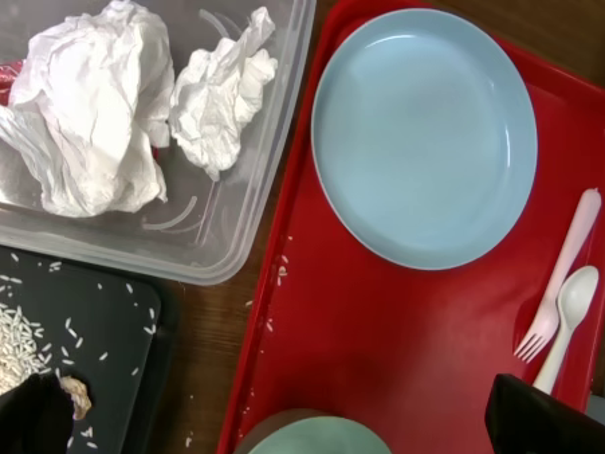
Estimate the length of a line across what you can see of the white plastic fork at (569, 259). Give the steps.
True span ≈ 15.5 cm
Edges: (526, 362), (598, 194)
Span in the image = √((598 − 526)² + (362 − 194)²) = 183 px
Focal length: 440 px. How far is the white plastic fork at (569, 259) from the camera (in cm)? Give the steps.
Distance from the camera = focal length × true span / span in the image = 440 × 15.5 / 183 = 37.3 cm
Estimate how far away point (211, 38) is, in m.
0.282
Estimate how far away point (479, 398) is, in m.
0.346
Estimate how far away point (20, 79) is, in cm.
22.0
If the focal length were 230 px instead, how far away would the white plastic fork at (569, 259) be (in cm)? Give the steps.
Distance from the camera = focal length × true span / span in the image = 230 × 15.5 / 183 = 19.5 cm
